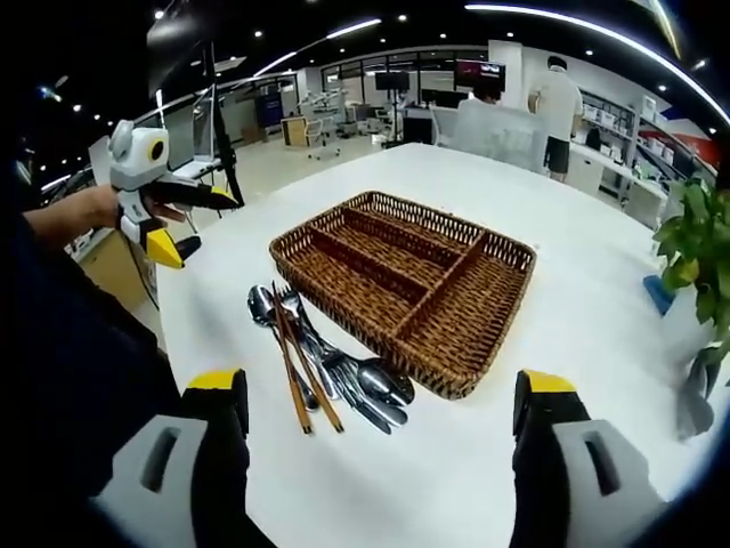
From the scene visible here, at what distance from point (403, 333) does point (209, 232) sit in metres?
0.582

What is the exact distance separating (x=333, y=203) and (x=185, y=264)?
39.7cm

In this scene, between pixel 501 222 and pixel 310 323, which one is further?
pixel 501 222

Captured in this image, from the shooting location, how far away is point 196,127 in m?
0.572

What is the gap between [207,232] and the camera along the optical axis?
1.748 feet

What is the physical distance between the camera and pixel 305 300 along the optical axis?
0.341 m

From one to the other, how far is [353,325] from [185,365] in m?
0.262

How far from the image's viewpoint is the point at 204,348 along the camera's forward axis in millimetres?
270

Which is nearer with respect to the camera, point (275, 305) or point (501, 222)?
point (275, 305)

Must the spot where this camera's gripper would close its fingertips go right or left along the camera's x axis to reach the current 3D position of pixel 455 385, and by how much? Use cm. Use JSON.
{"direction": "right", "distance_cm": 6.1}

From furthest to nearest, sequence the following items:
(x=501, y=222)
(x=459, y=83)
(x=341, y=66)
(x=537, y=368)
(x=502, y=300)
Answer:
(x=341, y=66), (x=459, y=83), (x=501, y=222), (x=502, y=300), (x=537, y=368)

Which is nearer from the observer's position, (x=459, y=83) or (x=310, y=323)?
(x=310, y=323)

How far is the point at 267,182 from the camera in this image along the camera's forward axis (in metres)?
2.931

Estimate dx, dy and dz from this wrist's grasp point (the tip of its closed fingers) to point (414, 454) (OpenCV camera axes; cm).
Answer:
(2.3, 12.6, 5.1)

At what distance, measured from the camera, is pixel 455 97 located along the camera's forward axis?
344.4 centimetres

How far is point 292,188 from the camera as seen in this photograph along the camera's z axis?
680 mm

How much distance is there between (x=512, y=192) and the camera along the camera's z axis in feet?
2.103

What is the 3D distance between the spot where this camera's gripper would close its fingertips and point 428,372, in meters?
0.109

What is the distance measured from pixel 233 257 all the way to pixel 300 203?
0.764ft

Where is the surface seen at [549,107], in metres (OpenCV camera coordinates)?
(1.654, -1.535, 1.508)

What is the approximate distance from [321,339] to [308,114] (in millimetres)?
4855

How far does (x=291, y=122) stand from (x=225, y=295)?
4.866 m

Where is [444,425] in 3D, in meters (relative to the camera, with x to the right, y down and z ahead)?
(0.067, 0.162, 0.201)

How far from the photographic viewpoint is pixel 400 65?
395.8 cm

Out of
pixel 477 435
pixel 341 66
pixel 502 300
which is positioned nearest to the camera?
pixel 477 435

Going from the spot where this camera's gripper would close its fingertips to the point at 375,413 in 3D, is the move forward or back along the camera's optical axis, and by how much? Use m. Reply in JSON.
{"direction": "forward", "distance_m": 0.087}

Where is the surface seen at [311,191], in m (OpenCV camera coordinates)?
(-0.189, -0.214, 0.647)
